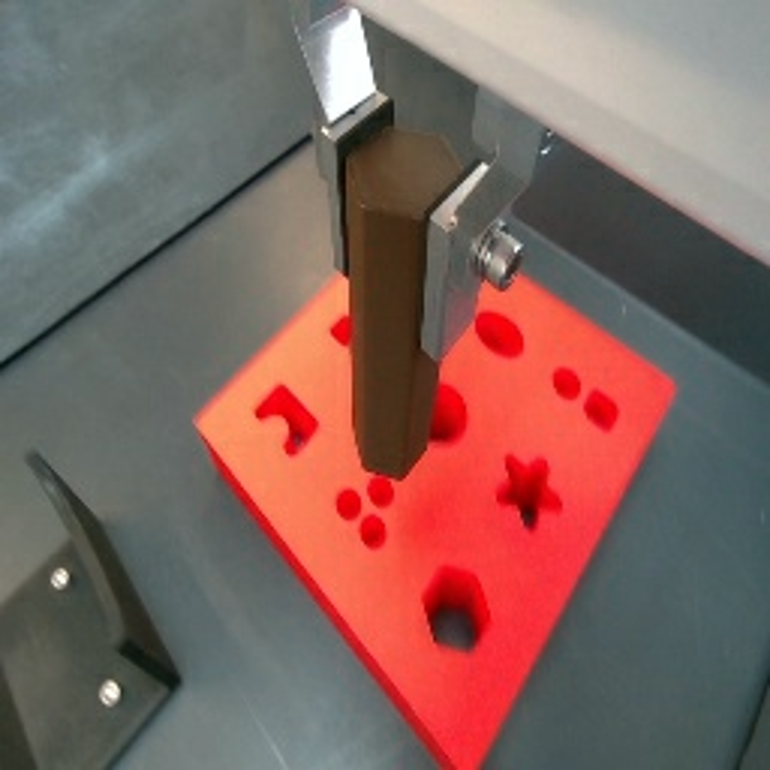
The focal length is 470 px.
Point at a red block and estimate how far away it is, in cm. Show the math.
Pixel: (542, 422)
Edges: (323, 604), (598, 329)
Span in pixels = √((598 - 323)² + (604 - 329)²) = 389 px
Real span ≈ 23.1 cm
Distance from the camera = focal length × real span / span in pixels = 470 × 23.1 / 389 = 27.9 cm
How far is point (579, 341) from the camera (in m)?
0.327
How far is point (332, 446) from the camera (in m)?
0.299
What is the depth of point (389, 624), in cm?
24.7
